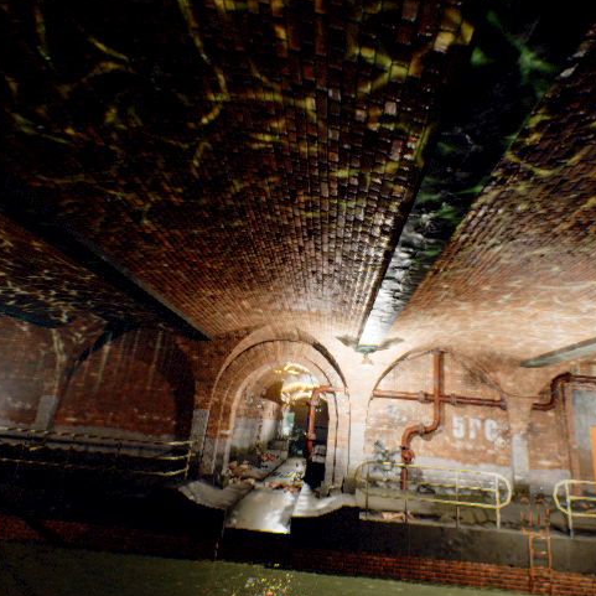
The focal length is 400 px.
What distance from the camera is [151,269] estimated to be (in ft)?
24.3

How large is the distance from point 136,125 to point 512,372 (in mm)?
12108

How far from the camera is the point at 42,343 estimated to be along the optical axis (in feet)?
44.5

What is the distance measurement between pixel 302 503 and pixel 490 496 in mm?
5621

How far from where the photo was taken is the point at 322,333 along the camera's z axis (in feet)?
38.8

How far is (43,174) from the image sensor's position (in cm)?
466

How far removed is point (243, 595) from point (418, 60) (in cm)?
1148

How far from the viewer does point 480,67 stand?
93.8 inches

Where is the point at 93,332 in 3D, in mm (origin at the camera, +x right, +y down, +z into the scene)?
(-6684, 1131, 13548)

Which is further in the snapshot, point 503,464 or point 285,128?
point 503,464

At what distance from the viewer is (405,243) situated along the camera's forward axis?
4788 mm

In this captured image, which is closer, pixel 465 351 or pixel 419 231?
pixel 419 231

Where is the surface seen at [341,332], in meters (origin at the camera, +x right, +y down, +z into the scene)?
(1.23, 0.95, 10.92)

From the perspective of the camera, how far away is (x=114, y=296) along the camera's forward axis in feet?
33.8

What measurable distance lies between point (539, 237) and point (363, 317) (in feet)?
14.1

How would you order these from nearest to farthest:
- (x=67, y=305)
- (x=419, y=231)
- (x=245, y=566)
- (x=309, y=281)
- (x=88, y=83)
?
(x=88, y=83) → (x=419, y=231) → (x=309, y=281) → (x=245, y=566) → (x=67, y=305)

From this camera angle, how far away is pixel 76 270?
8503 millimetres

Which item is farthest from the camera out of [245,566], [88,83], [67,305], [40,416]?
[40,416]

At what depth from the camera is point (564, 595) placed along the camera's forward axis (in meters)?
9.03

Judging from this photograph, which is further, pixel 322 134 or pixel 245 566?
pixel 245 566

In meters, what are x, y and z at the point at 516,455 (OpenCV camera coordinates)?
(6.72, 4.82, 11.85)

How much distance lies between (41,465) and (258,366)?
6945 mm

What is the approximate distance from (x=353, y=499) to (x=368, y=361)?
368 centimetres
